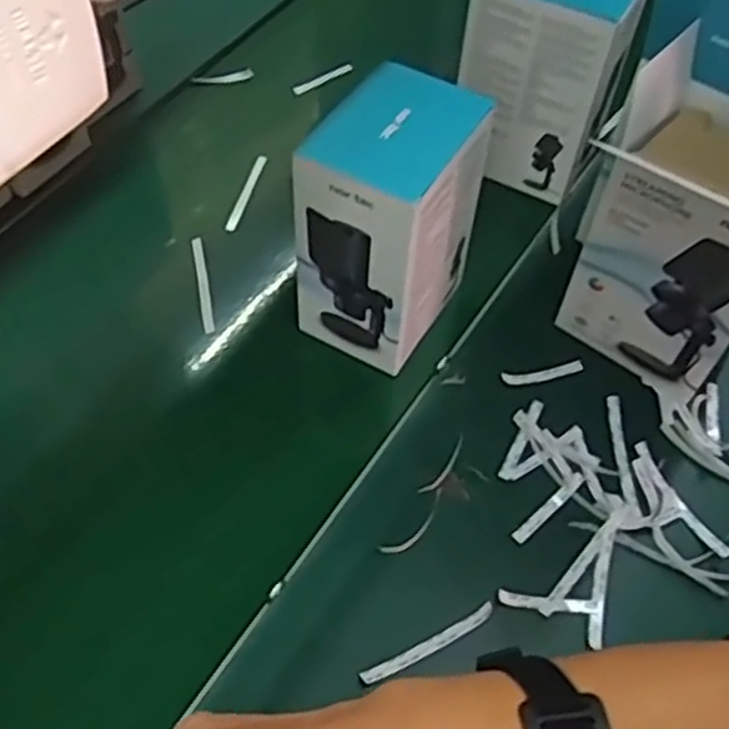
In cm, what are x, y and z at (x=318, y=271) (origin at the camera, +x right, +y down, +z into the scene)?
(-4.3, -8.6, 76.4)

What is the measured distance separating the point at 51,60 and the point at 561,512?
0.651 m

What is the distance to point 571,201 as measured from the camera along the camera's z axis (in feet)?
3.092

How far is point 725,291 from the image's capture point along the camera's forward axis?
27.59 inches

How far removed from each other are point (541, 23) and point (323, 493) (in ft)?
1.688

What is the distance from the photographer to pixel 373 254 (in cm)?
70.4

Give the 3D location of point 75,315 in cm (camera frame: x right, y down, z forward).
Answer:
(-37.3, -6.3, 104.4)

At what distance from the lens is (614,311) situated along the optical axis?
795 millimetres

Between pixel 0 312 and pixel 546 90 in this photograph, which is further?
pixel 0 312

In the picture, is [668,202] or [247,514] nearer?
[668,202]

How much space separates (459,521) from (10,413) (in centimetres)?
55.5

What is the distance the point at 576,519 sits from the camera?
2.424ft

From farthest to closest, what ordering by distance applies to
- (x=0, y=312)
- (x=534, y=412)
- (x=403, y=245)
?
(x=0, y=312) → (x=534, y=412) → (x=403, y=245)

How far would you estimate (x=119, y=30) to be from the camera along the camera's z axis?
0.981 metres

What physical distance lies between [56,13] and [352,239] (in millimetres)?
537

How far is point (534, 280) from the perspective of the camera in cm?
89.3

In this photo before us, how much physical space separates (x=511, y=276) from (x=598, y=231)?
166 mm

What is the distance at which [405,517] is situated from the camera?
0.723 meters

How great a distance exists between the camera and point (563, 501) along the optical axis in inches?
28.35

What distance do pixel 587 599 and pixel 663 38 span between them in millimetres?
471

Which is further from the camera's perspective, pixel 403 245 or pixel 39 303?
pixel 39 303

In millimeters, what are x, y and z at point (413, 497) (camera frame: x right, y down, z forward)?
(44, 119, 736)

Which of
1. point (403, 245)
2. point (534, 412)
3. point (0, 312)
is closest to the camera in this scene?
point (403, 245)
